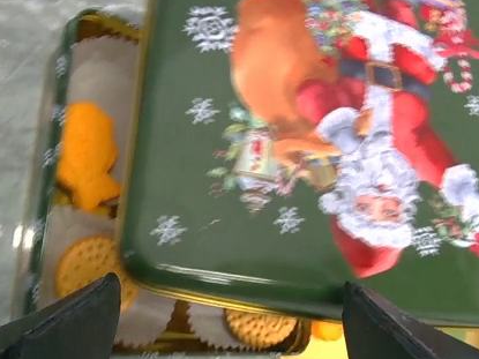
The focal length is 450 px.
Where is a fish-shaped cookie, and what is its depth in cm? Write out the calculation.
Pixel: (88, 170)
Edge pixels: (88, 103), (88, 211)
Span in the image = 211 - 103 = 108 px
True span: about 6.0 cm
Distance = focal length * true span / span in the image = 450 * 6.0 / 108 = 25.0 cm
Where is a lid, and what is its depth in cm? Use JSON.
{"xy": [342, 129], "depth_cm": 16.1}
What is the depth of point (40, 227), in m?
0.214
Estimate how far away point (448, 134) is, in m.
0.175
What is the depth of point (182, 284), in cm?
13.7
